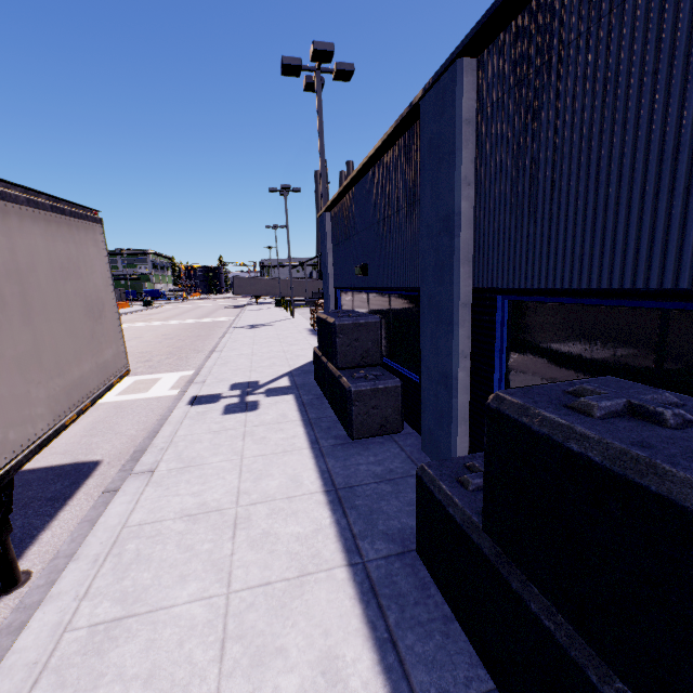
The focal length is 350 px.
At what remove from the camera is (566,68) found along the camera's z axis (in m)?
2.71

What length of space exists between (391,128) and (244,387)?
272 inches

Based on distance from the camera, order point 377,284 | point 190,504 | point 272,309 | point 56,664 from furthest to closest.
point 272,309
point 377,284
point 190,504
point 56,664

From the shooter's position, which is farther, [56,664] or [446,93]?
[446,93]

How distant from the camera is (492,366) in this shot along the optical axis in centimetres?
391

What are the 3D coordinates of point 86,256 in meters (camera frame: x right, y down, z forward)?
(-3.93, -1.36, 5.22)

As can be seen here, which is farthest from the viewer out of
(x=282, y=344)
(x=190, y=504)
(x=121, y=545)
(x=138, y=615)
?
(x=282, y=344)

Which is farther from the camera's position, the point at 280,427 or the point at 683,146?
the point at 280,427

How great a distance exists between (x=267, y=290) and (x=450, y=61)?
49396 millimetres

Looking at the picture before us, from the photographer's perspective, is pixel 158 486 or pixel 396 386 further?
pixel 396 386

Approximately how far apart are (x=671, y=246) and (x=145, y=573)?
195 inches

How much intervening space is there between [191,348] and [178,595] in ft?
52.1

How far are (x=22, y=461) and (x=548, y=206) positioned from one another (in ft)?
18.2

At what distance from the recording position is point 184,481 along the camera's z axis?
489 cm

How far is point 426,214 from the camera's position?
4.66m

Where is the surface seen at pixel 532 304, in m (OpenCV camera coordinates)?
(1.83, -0.41, 3.42)

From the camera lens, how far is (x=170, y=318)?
3569cm

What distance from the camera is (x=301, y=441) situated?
5.97 m

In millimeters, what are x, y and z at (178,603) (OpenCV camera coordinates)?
(-1451, 2216, 2986)

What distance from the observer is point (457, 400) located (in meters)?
4.38

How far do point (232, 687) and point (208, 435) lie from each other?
175 inches

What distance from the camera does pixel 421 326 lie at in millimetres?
5078

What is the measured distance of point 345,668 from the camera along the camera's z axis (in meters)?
2.43
